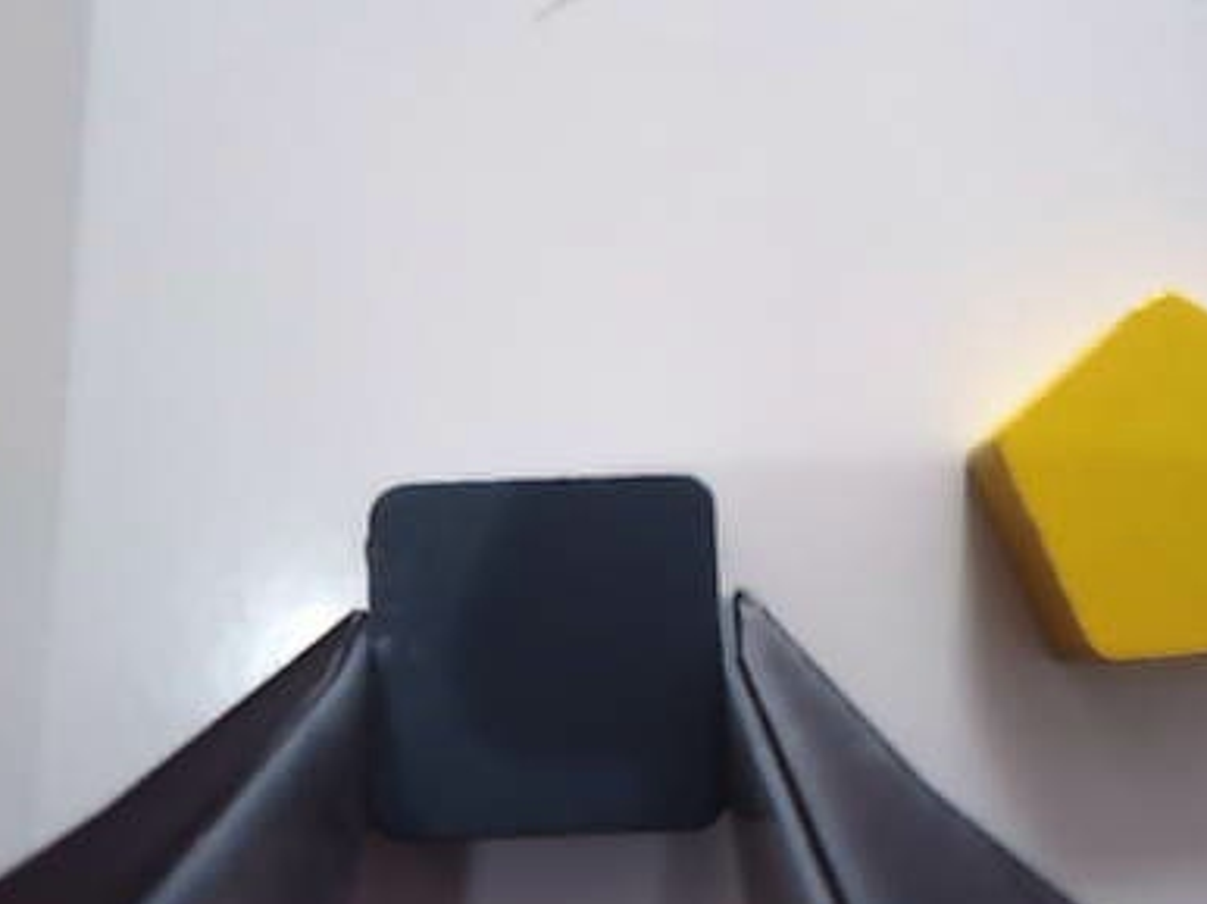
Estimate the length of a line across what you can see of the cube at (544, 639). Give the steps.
Actual span ~ 3.1 cm
Endpoints: (539, 479), (551, 836)
Span in the image = sqrt((551 - 539)**2 + (836 - 479)**2) = 357 px
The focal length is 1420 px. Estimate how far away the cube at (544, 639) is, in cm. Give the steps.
Depth = focal length * actual span / span in the image = 1420 * 3.1 / 357 = 12.3 cm
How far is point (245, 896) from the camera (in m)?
0.09
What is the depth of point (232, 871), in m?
0.09
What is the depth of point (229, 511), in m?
0.15
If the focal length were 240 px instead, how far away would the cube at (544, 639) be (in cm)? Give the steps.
Depth = focal length * actual span / span in the image = 240 * 3.1 / 357 = 2.1 cm
